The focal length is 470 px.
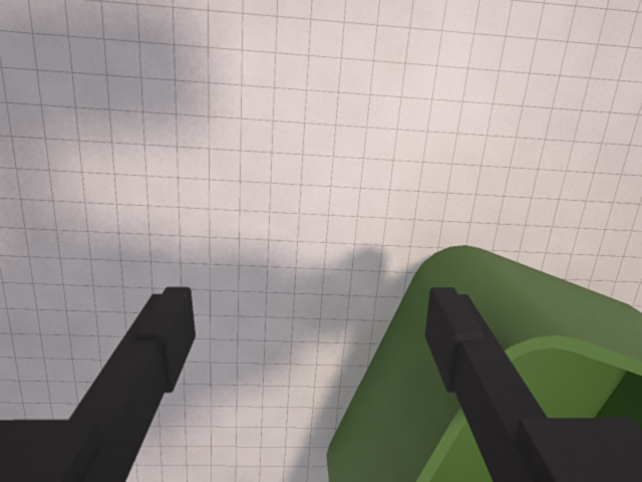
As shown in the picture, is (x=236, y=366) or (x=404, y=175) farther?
(x=236, y=366)

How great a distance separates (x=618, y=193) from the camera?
0.559 feet

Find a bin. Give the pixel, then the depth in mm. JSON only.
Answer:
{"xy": [525, 317], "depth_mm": 123}

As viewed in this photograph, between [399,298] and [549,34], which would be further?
[399,298]

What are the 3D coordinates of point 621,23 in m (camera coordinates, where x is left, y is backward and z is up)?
(-0.096, -0.151, 0.070)

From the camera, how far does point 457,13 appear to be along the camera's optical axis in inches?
5.77

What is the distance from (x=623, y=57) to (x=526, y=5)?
0.038 metres

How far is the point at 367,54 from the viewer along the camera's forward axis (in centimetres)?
14.9

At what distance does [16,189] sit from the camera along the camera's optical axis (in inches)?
6.15

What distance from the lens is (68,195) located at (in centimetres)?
15.8

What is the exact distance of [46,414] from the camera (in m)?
0.187

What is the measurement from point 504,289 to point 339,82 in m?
0.082

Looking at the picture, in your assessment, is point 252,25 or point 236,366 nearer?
point 252,25

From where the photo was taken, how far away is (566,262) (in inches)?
7.03

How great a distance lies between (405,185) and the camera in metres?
0.164

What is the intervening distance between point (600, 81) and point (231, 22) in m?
0.122

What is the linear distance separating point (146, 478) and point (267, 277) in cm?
10.7

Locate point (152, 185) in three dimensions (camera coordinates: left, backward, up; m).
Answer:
(0.057, -0.159, 0.019)
